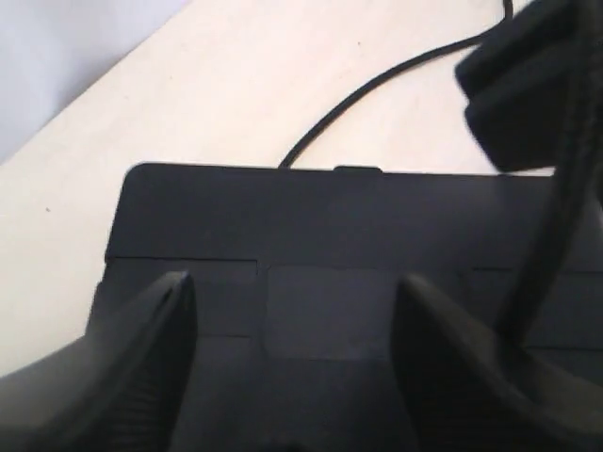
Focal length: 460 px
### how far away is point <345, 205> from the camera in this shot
258 millimeters

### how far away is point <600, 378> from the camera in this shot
208 millimeters

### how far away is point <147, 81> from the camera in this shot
396 millimeters

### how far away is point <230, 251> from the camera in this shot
240 millimeters

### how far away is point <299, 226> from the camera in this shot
250 millimeters

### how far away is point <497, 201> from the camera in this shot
260 millimeters

